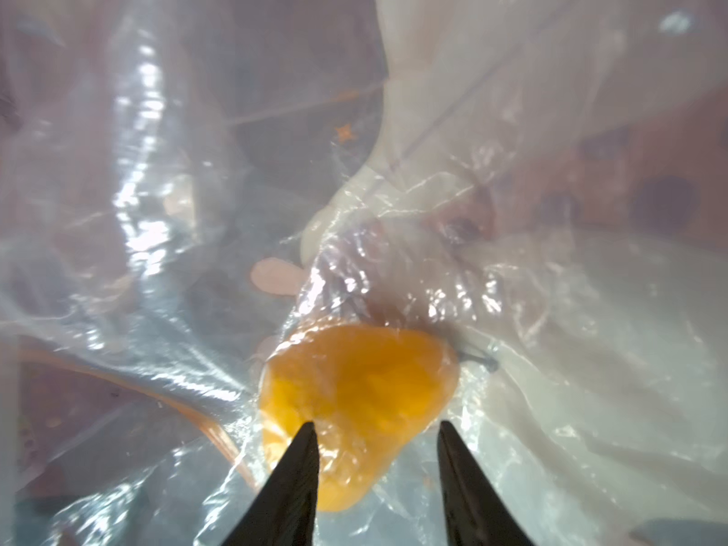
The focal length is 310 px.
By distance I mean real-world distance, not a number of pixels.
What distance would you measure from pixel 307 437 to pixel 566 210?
0.381ft

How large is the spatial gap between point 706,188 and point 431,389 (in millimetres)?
115

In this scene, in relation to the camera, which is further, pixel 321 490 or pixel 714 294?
pixel 321 490

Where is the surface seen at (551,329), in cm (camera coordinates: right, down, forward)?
(7.8, 2.2, 12.3)

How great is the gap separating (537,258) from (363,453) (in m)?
0.104

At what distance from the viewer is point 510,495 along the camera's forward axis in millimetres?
147

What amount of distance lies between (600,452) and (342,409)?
0.353 feet

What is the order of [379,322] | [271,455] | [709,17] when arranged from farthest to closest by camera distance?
[379,322] → [271,455] → [709,17]

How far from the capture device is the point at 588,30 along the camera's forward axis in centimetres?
9.9

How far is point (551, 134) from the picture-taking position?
110mm

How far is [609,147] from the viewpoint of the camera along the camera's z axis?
4.01 inches

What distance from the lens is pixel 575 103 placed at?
0.104 metres

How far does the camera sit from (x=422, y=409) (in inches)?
5.24

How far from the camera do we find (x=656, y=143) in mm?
95

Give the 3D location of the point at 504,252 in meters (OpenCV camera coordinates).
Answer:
(0.060, -0.008, 0.127)

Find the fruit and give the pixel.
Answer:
(360, 378)

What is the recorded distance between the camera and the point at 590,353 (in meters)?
0.117

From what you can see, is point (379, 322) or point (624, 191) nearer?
point (624, 191)
